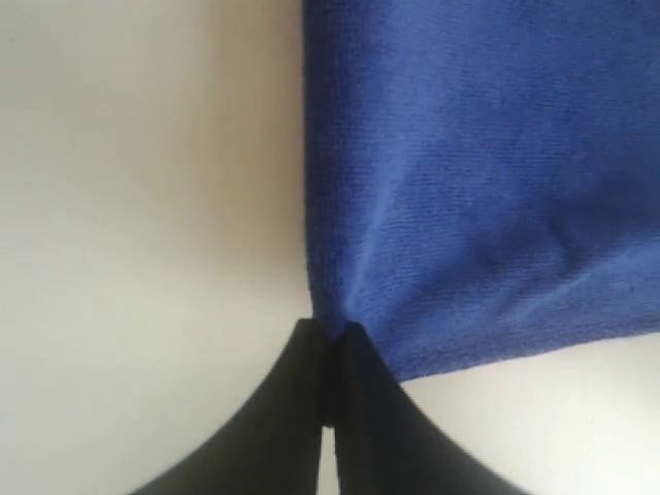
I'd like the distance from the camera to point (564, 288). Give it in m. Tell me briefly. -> Somewhere near 0.154 metres.
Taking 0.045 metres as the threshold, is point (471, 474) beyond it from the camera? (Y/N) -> Y
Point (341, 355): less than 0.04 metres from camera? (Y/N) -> N
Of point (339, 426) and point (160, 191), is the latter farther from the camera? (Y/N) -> Y
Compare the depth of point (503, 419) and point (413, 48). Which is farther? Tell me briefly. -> Point (503, 419).
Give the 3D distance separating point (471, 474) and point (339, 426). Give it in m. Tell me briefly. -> About 0.034 metres apart.
